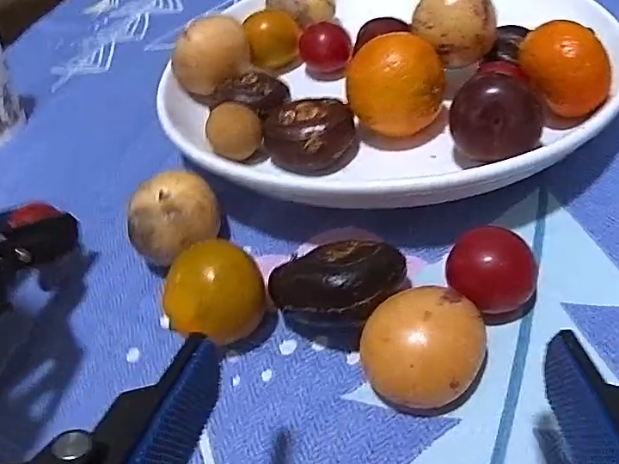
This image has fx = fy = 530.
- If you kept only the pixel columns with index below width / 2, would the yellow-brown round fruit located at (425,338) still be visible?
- No.
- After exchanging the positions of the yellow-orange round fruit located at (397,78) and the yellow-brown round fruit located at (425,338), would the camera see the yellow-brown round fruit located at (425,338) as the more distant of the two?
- Yes.
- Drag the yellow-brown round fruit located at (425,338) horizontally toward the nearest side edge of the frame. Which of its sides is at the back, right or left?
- Left.
